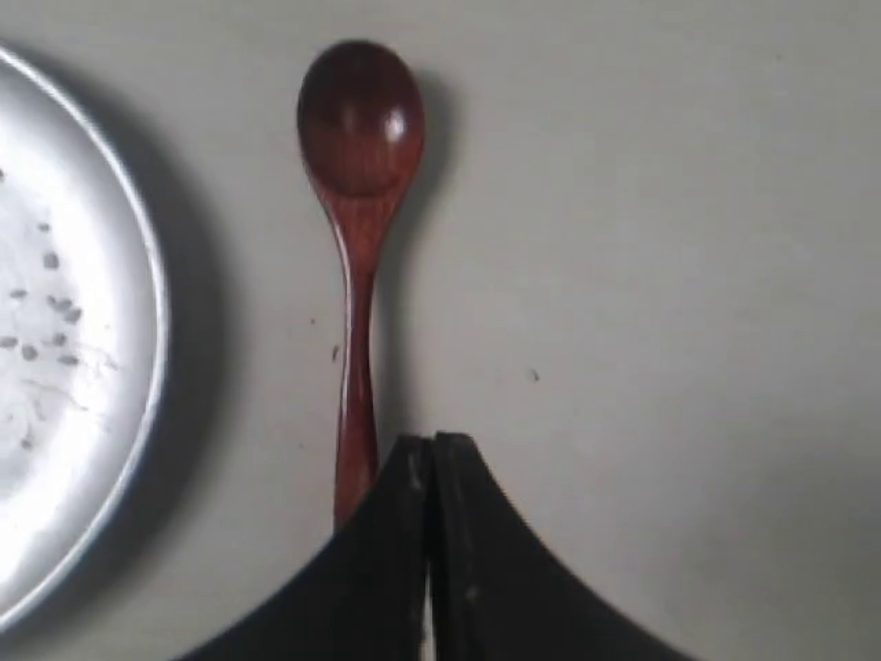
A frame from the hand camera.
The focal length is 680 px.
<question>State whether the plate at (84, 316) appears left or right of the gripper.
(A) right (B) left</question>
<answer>B</answer>
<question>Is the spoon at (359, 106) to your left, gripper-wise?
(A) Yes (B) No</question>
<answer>A</answer>
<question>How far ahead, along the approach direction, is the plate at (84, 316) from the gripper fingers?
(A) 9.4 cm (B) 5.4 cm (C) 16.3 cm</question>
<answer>A</answer>
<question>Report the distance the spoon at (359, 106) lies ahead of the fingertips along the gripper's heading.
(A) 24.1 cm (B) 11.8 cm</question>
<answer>B</answer>
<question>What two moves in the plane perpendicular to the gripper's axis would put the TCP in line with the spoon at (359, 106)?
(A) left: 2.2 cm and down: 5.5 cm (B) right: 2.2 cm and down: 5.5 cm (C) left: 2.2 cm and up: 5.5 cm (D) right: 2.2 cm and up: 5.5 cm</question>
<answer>C</answer>
